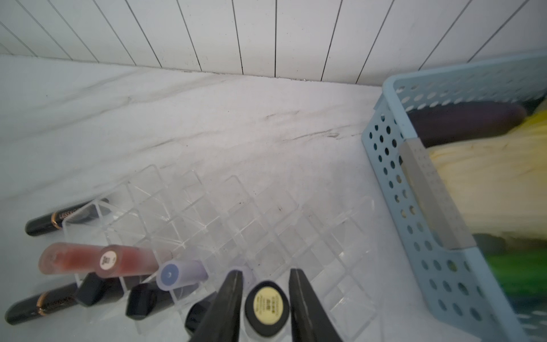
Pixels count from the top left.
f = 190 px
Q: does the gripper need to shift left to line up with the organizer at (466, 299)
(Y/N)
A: N
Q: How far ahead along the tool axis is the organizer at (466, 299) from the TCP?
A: 0.024 metres along the approach axis.
